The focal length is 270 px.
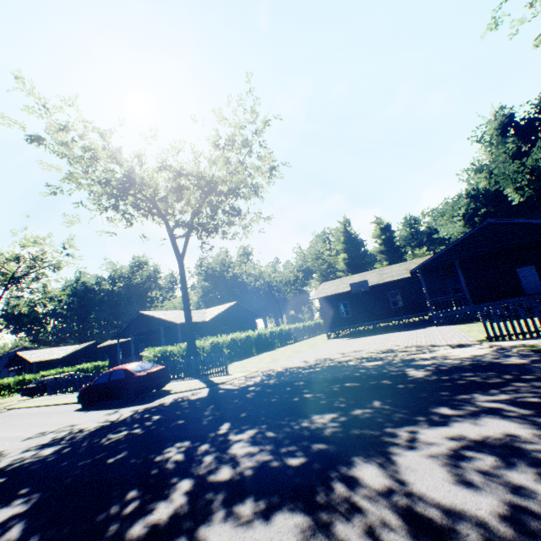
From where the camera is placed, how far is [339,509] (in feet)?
9.29

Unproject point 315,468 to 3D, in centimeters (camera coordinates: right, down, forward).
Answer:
(62, 271, 370)

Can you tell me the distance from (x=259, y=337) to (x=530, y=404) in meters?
27.3

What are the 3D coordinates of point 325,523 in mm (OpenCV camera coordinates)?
(546, 2497, 2668)

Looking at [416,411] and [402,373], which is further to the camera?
[402,373]

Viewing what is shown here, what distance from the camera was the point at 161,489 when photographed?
393 cm

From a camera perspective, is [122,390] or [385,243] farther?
[385,243]

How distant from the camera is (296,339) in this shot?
1543 inches

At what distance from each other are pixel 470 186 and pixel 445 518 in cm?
4300

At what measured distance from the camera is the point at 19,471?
232 inches

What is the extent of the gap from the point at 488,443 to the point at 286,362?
1321cm

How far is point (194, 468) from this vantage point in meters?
4.39

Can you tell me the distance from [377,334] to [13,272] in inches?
1762

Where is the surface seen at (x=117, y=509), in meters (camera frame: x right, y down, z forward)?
(-2.05, 3.21, 3.64)

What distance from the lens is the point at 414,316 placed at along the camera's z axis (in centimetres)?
2539

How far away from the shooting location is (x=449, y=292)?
2423 centimetres

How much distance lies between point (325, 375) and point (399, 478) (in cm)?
666

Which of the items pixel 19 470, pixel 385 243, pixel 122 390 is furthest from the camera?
pixel 385 243

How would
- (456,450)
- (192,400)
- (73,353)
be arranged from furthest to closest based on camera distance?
(73,353) > (192,400) > (456,450)

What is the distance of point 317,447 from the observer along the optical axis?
14.2ft

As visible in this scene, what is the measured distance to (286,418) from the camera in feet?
19.7

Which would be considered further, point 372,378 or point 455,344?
point 455,344

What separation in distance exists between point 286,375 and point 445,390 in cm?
637
